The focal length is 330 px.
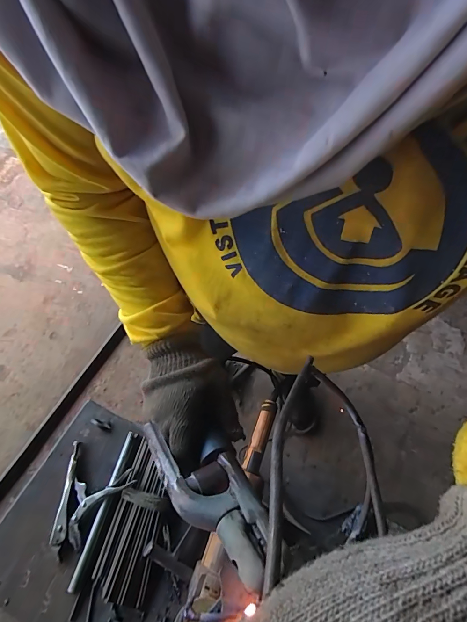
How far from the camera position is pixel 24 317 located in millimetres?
1319

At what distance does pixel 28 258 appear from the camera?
1458 mm

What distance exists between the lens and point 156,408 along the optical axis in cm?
34.1

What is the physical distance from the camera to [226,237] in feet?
0.82

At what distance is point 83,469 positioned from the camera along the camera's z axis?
596 millimetres

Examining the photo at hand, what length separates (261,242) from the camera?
0.767ft

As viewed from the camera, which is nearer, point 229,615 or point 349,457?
point 229,615

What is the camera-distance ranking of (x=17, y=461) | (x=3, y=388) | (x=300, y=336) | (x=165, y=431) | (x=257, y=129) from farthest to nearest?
(x=3, y=388) → (x=17, y=461) → (x=165, y=431) → (x=300, y=336) → (x=257, y=129)

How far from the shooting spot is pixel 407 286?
0.659 ft

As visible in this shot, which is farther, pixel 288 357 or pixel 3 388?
pixel 3 388

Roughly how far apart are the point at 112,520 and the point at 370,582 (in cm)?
60.5

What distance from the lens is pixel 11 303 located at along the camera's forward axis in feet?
4.45

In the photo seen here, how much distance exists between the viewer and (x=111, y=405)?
45.32 inches

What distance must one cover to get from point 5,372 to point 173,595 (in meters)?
1.00

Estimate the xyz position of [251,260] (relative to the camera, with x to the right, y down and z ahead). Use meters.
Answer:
(0.014, -0.037, 0.245)

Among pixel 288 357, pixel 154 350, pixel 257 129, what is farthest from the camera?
pixel 154 350

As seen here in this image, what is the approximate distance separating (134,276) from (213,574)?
0.46 meters

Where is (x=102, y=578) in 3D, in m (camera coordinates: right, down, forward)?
(-0.208, 0.426, 0.532)

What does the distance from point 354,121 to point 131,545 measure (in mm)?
656

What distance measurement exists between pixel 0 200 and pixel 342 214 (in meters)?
2.02

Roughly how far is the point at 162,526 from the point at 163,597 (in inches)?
4.09

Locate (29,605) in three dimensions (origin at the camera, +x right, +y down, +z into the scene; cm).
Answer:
(-31.8, 45.9, 52.1)

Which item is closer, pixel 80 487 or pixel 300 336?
pixel 300 336
